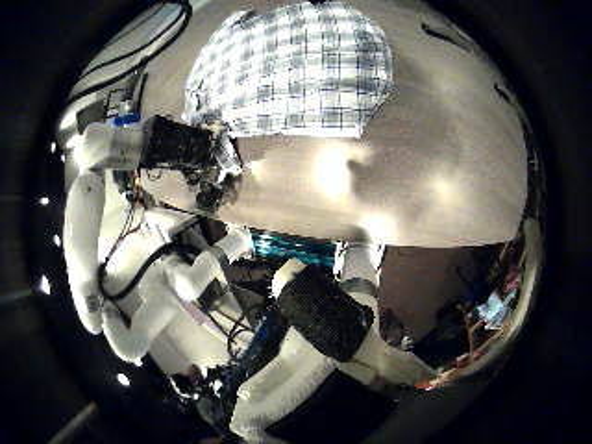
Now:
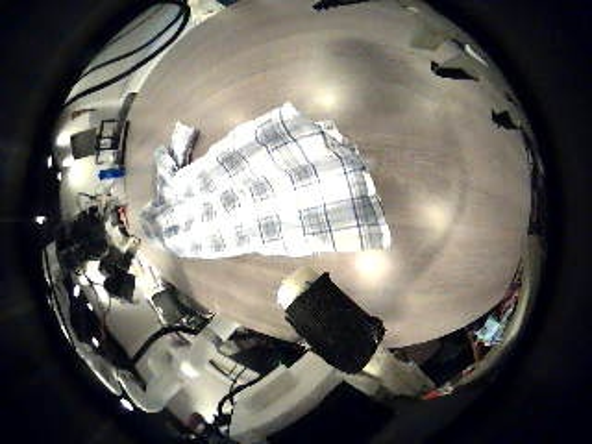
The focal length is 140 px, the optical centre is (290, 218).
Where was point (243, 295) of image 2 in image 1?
[264, 171]
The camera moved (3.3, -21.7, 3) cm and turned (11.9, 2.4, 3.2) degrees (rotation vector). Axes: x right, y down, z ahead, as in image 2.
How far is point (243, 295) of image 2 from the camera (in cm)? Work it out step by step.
Same point in image 1: (264, 171)
Lens distortion: too large to triangulate
Estimated depth ~ 29.1 cm
